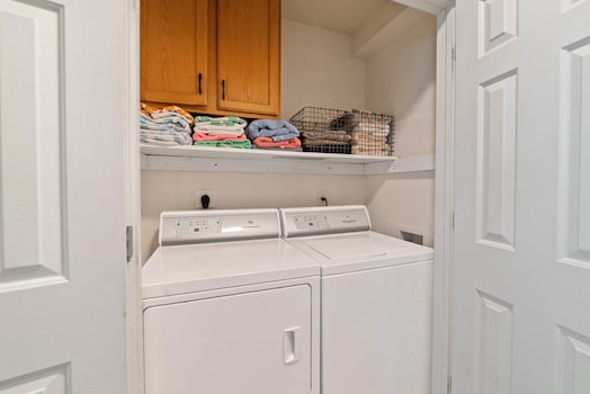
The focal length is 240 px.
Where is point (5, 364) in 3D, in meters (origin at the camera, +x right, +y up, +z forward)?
(-0.64, -0.36, 0.55)

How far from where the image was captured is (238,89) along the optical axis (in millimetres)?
1473

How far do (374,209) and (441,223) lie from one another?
724 mm

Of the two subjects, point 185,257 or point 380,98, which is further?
point 380,98

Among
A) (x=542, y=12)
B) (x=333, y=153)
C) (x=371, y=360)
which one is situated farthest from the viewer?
(x=333, y=153)

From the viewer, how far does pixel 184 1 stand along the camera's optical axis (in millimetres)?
1312

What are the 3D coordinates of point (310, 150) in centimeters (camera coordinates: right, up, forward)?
(10, 32, 166)

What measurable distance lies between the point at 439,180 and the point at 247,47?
4.47ft

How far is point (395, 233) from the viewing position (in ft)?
5.79

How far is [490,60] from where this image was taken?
994 mm

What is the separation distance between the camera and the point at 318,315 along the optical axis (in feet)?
3.56

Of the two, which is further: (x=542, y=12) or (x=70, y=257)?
(x=542, y=12)

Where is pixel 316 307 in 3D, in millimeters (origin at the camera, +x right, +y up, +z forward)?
(94, -476, 1084)

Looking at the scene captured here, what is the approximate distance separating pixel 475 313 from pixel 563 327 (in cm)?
33

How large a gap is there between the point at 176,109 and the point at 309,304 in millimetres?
1182

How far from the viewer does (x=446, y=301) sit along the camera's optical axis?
127 cm

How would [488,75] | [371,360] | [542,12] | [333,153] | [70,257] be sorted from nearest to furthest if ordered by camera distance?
[70,257]
[542,12]
[488,75]
[371,360]
[333,153]

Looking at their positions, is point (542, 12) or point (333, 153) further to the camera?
point (333, 153)

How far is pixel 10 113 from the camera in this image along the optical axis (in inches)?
21.1

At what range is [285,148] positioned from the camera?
153 centimetres

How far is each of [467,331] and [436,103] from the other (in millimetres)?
1154

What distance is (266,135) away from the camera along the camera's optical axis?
4.92 feet

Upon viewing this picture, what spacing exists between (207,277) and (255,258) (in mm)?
286
